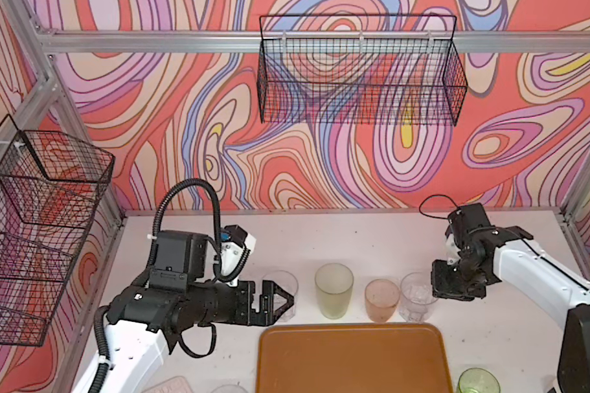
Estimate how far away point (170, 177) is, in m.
1.187
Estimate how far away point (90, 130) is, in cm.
106.4
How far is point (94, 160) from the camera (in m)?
0.875
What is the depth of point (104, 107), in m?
1.025
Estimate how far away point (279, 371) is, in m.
0.951
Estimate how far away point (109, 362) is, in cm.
48.8
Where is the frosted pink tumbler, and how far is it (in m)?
(381, 296), 1.018 m
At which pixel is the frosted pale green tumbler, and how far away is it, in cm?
(334, 280), 96.3 cm
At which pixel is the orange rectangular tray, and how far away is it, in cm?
(316, 386), 92.4 cm
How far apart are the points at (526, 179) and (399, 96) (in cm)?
42.1
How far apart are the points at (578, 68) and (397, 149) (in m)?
0.405
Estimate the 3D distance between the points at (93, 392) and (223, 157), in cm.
78.1
